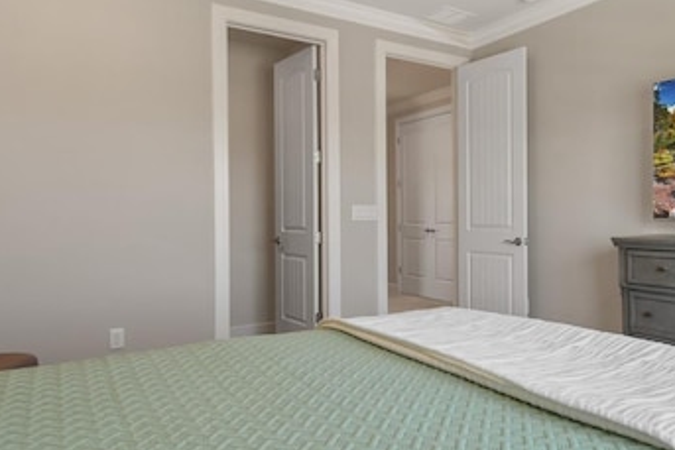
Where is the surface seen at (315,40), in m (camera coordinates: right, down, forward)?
(-0.13, -1.32, 4.01)

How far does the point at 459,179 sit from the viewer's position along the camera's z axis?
14.5 feet

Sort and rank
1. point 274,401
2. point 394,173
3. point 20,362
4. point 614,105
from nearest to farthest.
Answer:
point 274,401, point 20,362, point 614,105, point 394,173

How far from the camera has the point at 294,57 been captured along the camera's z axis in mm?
4470

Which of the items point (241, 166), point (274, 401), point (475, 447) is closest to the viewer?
point (475, 447)

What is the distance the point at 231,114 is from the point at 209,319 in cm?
211

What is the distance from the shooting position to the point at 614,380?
3.87 ft

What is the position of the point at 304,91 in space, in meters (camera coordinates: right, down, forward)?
(-0.23, -1.02, 4.28)

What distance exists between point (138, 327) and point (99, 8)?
181 centimetres

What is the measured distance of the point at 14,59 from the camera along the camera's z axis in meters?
3.21

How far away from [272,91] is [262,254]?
1.48 metres

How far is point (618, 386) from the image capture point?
114cm

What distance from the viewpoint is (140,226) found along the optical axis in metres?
3.49

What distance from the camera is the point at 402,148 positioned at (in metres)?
7.21

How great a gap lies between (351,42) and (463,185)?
55.2 inches

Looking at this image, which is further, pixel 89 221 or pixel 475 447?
pixel 89 221

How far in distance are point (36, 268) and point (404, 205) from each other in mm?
4646

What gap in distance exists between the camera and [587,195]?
3.52 metres

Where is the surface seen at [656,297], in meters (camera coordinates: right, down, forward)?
(1.64, 0.38, 2.67)

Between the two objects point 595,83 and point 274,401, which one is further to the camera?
point 595,83

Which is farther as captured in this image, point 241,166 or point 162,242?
point 241,166

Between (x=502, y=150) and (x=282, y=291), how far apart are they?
2.14 meters

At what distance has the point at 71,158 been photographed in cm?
334
